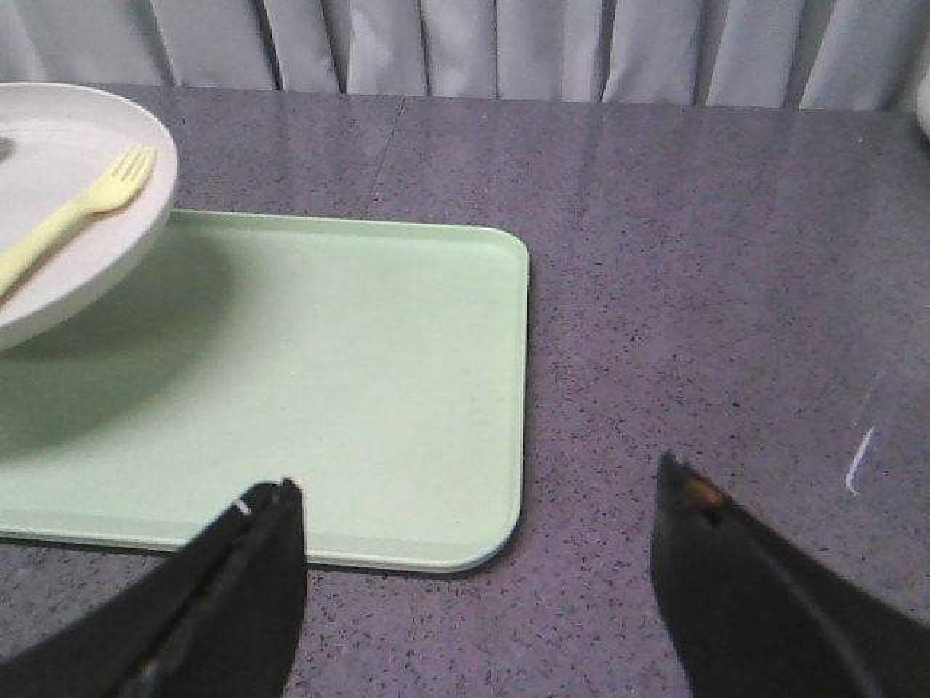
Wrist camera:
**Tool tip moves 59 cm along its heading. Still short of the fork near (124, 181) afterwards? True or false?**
false

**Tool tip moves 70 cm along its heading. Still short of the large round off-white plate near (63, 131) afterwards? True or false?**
false

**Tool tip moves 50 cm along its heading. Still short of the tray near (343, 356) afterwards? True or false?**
false

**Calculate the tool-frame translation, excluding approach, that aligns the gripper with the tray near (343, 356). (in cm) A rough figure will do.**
Aligning the claw with the tray near (343, 356) in the end effector's frame takes 7 cm left and 9 cm down.

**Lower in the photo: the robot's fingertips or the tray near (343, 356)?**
The robot's fingertips are lower in the photo.

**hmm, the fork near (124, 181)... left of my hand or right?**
Easy: left.

